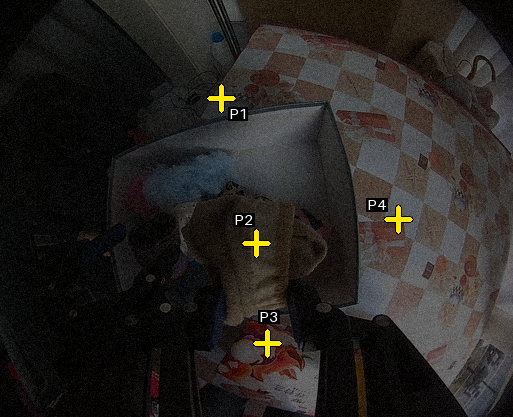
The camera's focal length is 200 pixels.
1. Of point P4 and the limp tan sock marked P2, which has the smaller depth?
Should be the limp tan sock marked P2.
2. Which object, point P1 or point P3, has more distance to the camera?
Point P1 is more distant.
